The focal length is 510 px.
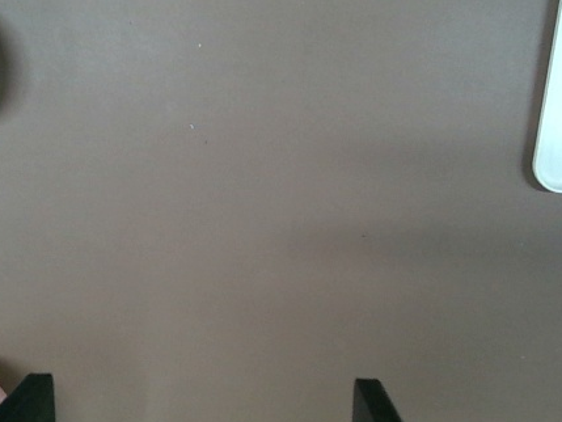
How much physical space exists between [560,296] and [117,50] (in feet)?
1.900

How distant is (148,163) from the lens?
562 mm

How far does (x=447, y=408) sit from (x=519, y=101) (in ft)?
1.237

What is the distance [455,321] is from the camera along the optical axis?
2.045 ft

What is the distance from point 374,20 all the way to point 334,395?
0.442 metres

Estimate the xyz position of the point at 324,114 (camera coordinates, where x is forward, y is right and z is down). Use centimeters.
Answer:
(55.9, 4.6, -10.5)

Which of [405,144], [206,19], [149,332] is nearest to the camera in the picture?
[206,19]

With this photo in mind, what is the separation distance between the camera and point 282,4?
20.89 inches

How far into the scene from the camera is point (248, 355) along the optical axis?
62.2 cm

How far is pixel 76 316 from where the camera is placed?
1.972ft

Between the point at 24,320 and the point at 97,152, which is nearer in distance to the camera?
the point at 97,152

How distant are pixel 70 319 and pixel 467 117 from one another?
51.7 centimetres

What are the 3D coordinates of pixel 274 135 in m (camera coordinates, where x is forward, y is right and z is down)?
(0.562, -0.008, -0.083)

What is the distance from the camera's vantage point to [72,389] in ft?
2.047

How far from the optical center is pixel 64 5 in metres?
0.520

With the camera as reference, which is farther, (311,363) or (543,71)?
(311,363)

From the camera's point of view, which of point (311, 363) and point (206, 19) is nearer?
point (206, 19)

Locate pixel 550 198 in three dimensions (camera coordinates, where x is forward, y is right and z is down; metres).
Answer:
(0.593, 0.301, -0.014)

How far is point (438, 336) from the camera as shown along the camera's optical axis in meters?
0.627

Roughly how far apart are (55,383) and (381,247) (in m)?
0.440

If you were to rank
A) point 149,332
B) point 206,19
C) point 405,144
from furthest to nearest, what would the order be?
point 149,332 → point 405,144 → point 206,19

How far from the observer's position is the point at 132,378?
2.045 feet

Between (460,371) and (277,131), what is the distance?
14.56 inches
